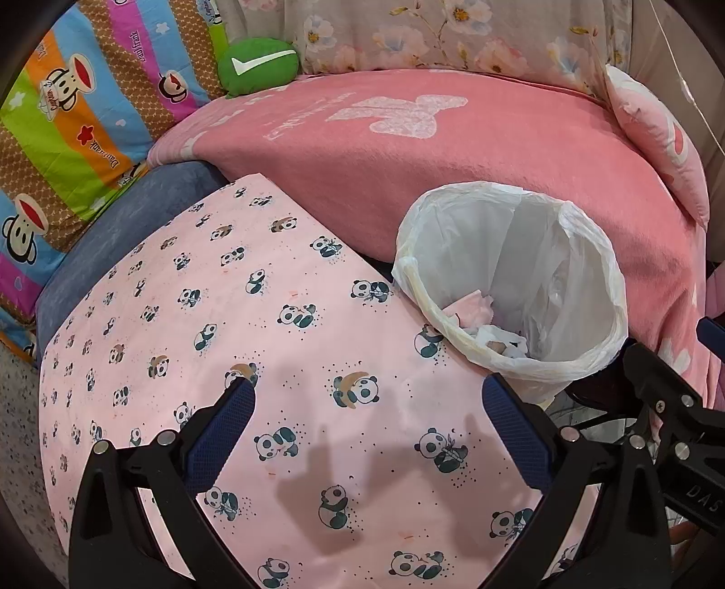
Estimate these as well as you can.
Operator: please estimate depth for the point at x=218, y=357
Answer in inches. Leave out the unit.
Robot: 9.1
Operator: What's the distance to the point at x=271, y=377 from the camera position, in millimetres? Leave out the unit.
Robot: 214
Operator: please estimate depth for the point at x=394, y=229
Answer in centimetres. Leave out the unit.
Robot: 44.3
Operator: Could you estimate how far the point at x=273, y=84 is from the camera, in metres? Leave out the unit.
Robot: 0.845
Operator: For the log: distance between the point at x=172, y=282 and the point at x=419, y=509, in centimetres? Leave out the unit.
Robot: 36.9
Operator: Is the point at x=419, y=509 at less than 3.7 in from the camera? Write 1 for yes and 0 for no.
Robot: 0
